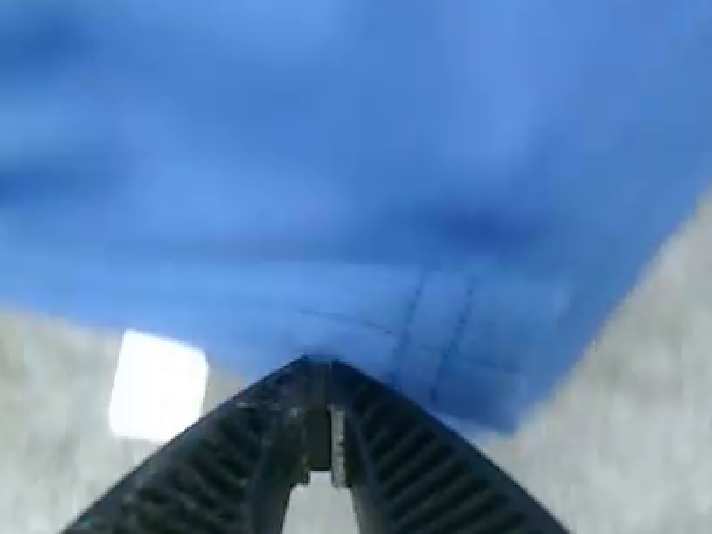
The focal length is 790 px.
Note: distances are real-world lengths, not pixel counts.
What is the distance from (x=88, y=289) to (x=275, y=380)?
49 millimetres

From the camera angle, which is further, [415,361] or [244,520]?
[415,361]

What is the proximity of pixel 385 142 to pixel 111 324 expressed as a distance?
0.067m

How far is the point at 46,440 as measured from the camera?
17.9 centimetres

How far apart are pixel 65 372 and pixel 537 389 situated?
0.099m

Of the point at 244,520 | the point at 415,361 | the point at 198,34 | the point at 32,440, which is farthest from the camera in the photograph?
the point at 32,440

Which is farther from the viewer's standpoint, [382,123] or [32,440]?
[32,440]

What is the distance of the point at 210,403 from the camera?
0.171 metres

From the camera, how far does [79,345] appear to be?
0.167 meters

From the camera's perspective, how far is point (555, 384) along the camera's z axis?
0.161m

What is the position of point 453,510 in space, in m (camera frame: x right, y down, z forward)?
(0.012, 0.030, 0.096)

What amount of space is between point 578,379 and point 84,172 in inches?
4.08

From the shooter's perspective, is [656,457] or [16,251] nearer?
[16,251]

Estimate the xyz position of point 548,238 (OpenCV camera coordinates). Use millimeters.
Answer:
(35, -5, 143)

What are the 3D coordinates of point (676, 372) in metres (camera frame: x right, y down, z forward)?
(0.065, 0.021, 0.160)

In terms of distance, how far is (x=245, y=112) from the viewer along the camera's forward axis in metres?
0.136

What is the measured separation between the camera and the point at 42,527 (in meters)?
0.192

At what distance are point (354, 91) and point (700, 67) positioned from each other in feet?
0.185

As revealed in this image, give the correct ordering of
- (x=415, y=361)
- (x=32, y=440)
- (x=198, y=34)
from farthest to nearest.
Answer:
1. (x=32, y=440)
2. (x=415, y=361)
3. (x=198, y=34)

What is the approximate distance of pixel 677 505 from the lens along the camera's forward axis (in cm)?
17.6

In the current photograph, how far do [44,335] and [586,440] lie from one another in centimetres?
11.6

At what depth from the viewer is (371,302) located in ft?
0.493

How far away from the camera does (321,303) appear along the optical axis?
150mm
